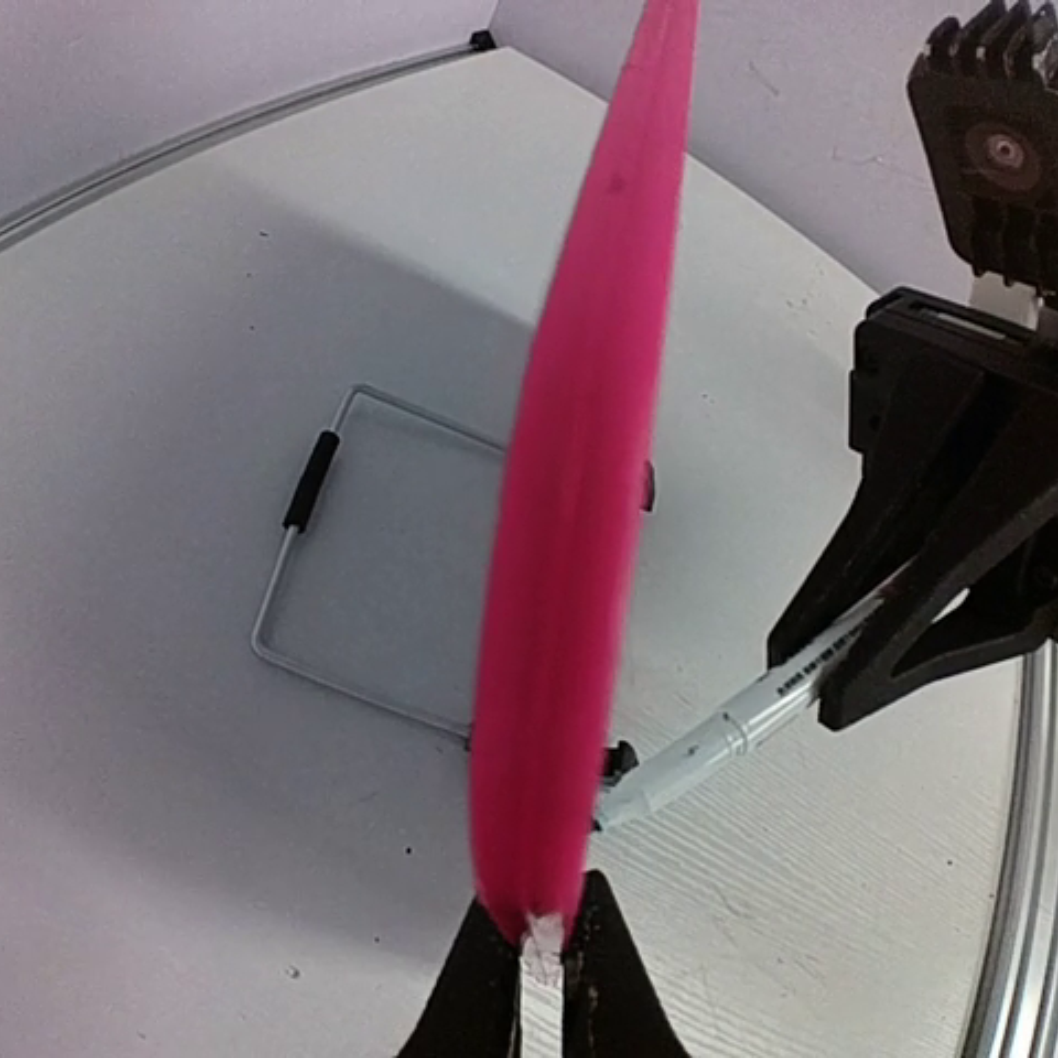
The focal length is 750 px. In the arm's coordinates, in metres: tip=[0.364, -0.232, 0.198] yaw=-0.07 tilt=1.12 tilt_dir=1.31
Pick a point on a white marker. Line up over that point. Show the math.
White marker: pixel (781, 695)
Going straight down, the gripper lands at: (360, 952)
Gap right in the image ≈ 0.044 m
Gap up in the image ≈ 0.036 m
Image right, in the arm's axes = (cos(yaw), sin(yaw)) = (cos(-0.07), sin(-0.07)) = (0.998, -0.070)
Image up, in the arm's axes = (-sin(yaw), cos(yaw)) = (0.070, 0.998)
Move = gap right * image right + gap up * image up = 0.044 * (0.998, -0.070) + 0.036 * (0.070, 0.998) = (0.046, 0.033) m
Target = tip + move = (0.364, -0.232) + (0.046, 0.033) = (0.410, -0.199) m
Length of the move = sqrt(0.046^2 + 0.033^2) = 0.057 m
Already lined up (within 0.02 m)? 0.057 >= 0.02, so no
